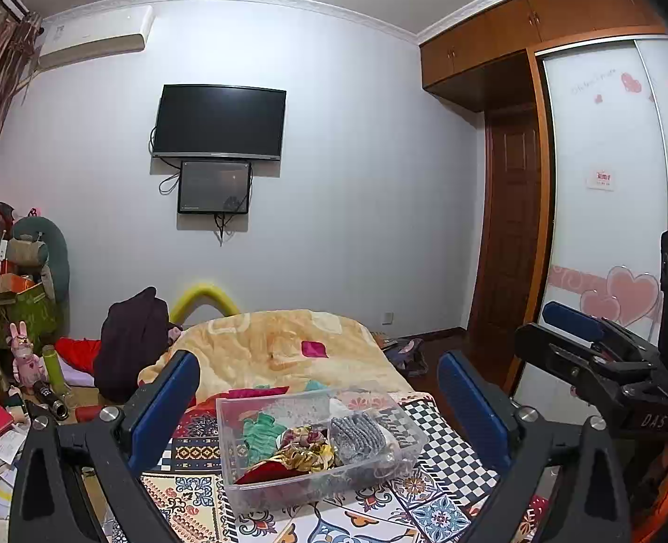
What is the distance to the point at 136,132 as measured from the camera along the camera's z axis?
1.21 m

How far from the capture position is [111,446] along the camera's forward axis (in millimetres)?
47

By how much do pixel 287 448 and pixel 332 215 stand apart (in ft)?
5.25

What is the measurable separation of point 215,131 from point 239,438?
1487 millimetres

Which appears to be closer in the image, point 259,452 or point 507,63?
point 259,452

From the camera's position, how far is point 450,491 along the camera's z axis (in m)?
0.29

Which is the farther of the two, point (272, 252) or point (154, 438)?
point (272, 252)

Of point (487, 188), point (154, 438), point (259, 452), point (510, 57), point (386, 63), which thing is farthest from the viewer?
point (487, 188)

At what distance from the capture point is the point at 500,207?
206.5 cm

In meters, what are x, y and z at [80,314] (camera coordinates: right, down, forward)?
(-1.548, 0.268, 1.245)

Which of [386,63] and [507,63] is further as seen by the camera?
[386,63]

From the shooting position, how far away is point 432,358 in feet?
6.63

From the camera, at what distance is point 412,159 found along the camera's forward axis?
6.349 feet

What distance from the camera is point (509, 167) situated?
1930 millimetres

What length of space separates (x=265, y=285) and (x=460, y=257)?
1.64m

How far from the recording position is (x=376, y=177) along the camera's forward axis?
1852mm

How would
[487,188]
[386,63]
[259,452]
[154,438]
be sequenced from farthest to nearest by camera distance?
[487,188]
[386,63]
[259,452]
[154,438]

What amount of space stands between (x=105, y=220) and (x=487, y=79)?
260.1 cm

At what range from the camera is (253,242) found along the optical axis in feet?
5.34

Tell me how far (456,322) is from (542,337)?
2.62m

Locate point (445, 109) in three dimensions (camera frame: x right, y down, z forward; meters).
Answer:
(0.936, -1.325, 1.982)

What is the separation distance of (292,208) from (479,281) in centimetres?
171.9

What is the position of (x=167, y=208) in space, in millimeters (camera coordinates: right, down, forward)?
(-925, -351, 1390)
